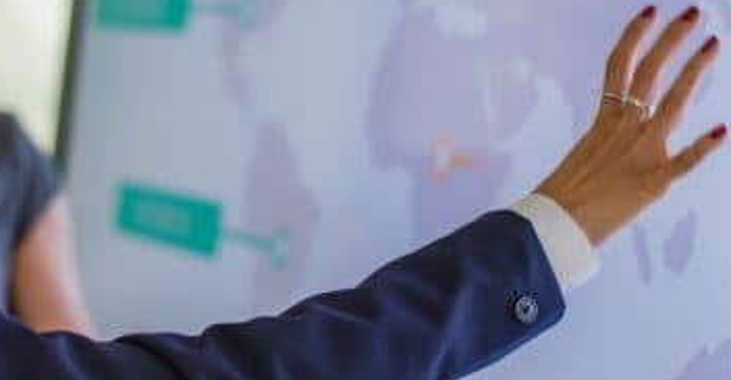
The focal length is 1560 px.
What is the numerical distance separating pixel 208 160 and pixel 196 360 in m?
1.13

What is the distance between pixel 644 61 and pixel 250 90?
0.93 metres

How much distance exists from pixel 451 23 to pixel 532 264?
69 centimetres

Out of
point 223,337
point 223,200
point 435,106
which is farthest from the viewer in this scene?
point 223,200

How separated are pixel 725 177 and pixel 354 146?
0.56 meters

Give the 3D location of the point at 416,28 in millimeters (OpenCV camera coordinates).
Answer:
(60, -190, 1831)

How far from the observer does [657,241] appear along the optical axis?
1536 millimetres

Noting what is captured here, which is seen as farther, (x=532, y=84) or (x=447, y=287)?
(x=532, y=84)

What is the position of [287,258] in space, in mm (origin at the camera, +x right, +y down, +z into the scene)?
(-101, 89, 2020)

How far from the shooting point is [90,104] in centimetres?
250

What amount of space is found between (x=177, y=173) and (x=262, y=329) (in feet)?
3.90

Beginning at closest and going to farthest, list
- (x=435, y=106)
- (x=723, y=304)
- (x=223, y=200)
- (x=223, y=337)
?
(x=223, y=337) → (x=723, y=304) → (x=435, y=106) → (x=223, y=200)

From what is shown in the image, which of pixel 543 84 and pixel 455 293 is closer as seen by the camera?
pixel 455 293

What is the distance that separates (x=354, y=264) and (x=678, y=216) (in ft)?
1.67

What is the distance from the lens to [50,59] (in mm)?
2980

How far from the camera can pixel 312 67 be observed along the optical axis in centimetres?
200

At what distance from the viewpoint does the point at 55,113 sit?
8.68 ft

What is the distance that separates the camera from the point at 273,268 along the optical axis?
6.71 feet

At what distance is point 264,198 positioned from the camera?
2065 mm

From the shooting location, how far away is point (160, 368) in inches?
42.2

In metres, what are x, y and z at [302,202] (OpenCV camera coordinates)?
(-0.08, 0.02, 2.00)

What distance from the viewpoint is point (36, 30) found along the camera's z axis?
9.97 ft

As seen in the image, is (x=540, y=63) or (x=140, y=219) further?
(x=140, y=219)
